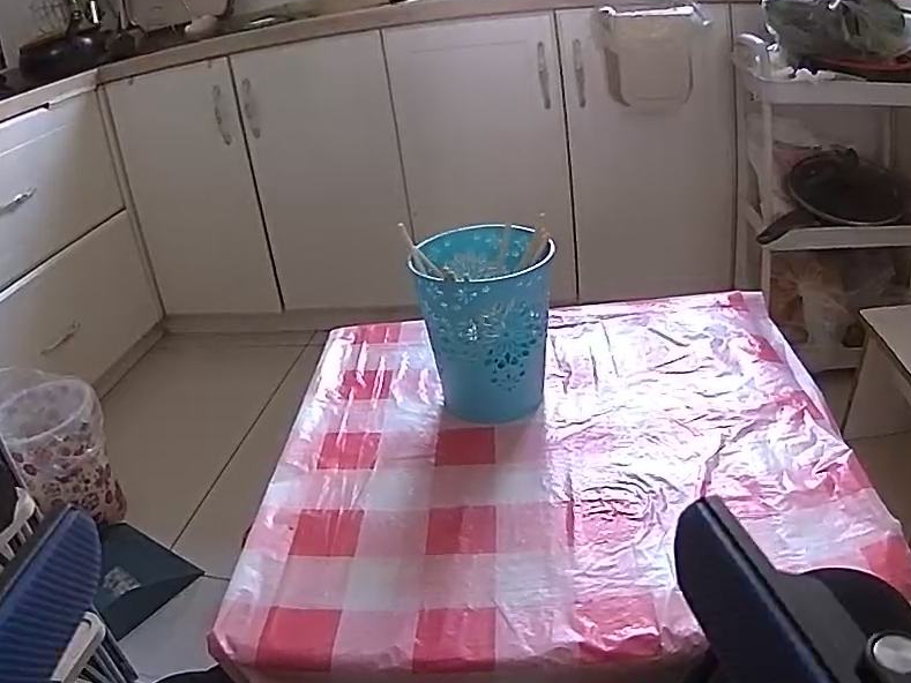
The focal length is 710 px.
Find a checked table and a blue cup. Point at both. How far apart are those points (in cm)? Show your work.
Checked table: pixel (620, 522), depth ≈ 51.7 cm
Blue cup: pixel (484, 337), depth ≈ 62.3 cm
Gap in the image plane ≈ 17.1 cm
Depth gap = 62.3 - 51.7 = 10.6 cm
Total distance = √(gap in the image plane² + depth gap²) = √(17.1² + 10.6²) = 20.1 cm
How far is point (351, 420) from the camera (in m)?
0.705
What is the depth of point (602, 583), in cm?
46.4
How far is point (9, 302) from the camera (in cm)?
135.1
